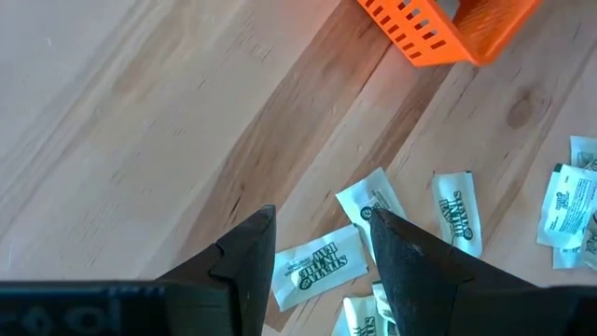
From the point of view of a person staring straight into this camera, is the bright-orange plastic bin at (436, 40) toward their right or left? left
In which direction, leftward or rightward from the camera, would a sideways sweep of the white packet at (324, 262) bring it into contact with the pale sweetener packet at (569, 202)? rightward
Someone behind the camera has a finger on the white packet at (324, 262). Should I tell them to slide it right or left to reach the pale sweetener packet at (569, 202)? right
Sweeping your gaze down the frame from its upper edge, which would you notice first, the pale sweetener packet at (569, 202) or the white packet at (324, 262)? the pale sweetener packet
